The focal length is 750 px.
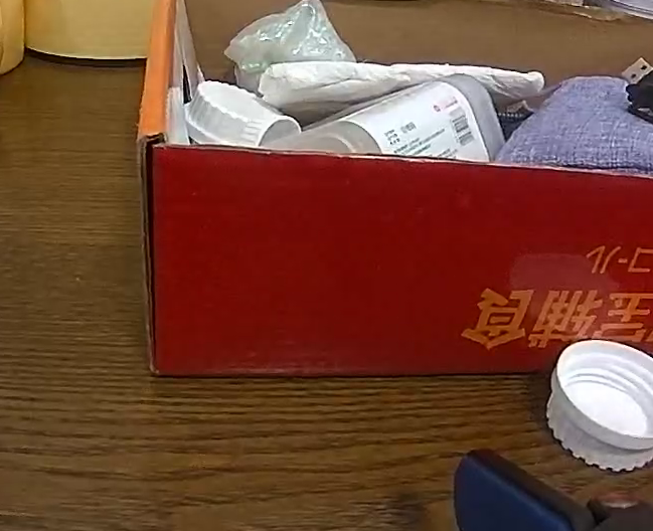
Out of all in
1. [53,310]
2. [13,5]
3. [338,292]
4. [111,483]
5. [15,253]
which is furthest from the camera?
[13,5]

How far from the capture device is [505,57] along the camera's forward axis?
40.7 cm

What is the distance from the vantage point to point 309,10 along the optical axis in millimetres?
330

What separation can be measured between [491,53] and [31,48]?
277 millimetres

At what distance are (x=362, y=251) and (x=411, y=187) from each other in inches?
0.83

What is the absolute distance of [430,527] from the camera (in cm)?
17.4

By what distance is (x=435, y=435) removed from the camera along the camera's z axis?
200 mm

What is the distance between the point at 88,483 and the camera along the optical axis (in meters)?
0.171

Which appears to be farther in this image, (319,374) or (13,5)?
(13,5)

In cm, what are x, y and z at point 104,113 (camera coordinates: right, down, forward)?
(-11.1, -7.8, 36.3)

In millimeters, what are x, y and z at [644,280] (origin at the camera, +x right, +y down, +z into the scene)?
(94, 4, 209)

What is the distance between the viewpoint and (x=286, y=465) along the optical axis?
0.186 meters

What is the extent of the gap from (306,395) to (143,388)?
4.5 cm

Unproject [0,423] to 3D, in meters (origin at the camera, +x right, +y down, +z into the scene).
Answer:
(-0.085, 0.042, 0.182)

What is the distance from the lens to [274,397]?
0.673 feet

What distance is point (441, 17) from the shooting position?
1.274ft

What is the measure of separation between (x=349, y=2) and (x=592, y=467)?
0.271 meters

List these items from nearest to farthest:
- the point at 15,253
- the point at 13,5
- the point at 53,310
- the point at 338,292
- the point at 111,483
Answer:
1. the point at 111,483
2. the point at 338,292
3. the point at 53,310
4. the point at 15,253
5. the point at 13,5

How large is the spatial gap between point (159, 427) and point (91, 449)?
0.063 feet

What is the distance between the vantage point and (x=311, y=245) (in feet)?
0.605

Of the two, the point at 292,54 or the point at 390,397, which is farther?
the point at 292,54

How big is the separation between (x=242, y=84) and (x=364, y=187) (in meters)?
0.187

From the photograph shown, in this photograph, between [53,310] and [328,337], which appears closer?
[328,337]
